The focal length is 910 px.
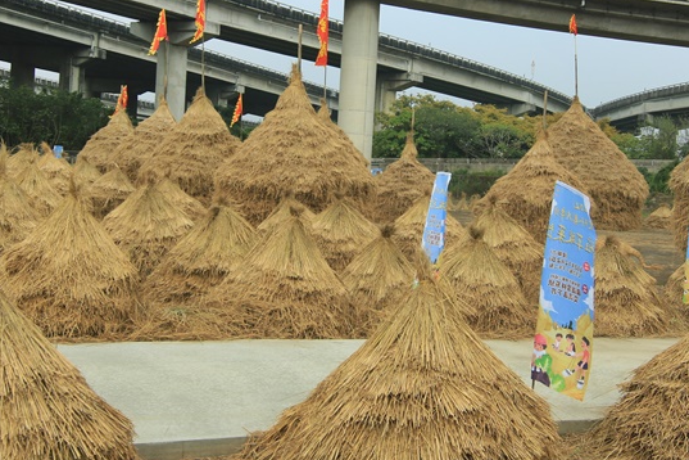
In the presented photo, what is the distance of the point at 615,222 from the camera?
87.1 ft

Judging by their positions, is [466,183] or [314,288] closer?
[314,288]

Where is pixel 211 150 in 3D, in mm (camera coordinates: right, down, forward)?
(-2523, -1500, 17302)

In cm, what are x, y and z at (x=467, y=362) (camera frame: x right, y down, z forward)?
(66, 70, 489)

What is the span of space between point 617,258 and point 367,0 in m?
27.5

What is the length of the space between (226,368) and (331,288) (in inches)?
86.7

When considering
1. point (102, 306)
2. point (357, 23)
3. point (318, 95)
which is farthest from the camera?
point (318, 95)

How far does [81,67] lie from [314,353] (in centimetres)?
5612

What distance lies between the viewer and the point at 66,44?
56.7 meters

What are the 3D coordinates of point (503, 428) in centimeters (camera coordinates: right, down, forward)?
(82, 102, 473)

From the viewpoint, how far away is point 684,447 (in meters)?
5.54

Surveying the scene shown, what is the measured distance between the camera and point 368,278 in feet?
32.6

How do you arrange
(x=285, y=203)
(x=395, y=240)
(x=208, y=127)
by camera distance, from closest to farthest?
(x=285, y=203), (x=395, y=240), (x=208, y=127)

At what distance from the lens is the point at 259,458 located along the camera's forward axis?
516 centimetres

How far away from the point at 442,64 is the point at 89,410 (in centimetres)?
5939

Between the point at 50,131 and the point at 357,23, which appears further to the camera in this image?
the point at 50,131

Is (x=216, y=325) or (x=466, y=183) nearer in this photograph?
(x=216, y=325)

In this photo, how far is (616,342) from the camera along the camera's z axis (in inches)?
383

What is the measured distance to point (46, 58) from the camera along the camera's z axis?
60.1 metres

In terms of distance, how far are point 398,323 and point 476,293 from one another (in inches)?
202

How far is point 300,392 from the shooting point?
666cm

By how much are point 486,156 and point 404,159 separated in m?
33.2

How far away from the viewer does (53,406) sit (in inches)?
163
